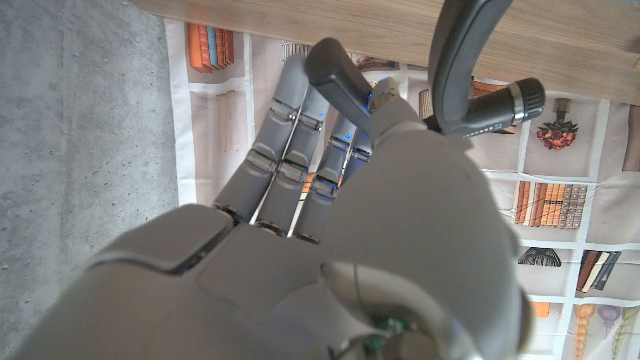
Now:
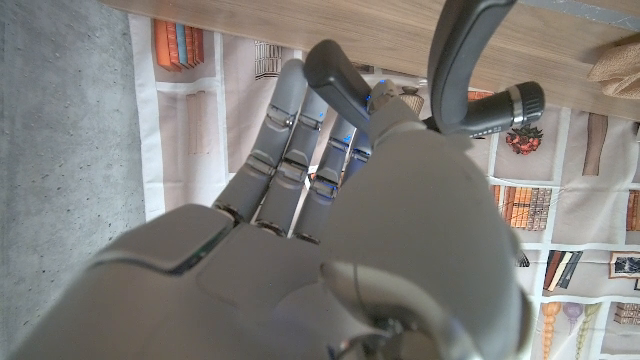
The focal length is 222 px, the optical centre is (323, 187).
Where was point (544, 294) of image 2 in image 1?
[577, 295]
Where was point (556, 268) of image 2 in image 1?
[591, 269]
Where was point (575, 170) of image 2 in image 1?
[614, 166]
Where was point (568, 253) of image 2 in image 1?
[605, 253]
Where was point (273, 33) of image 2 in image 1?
[301, 32]
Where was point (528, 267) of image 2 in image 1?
[559, 267]
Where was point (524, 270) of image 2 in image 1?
[555, 270]
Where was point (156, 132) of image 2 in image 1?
[189, 131]
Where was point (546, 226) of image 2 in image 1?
[580, 224]
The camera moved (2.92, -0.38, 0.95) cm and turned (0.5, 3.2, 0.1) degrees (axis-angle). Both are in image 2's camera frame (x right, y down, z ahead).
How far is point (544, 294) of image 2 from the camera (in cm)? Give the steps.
Match in image 1: (577, 295)
Lens distortion: small, but non-square pixels can throw off triangulation
Depth by eye ~ 61.6 cm
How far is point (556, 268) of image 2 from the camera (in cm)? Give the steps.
Match in image 1: (591, 269)
Lens distortion: small, but non-square pixels can throw off triangulation
Depth by eye ~ 60.7 cm
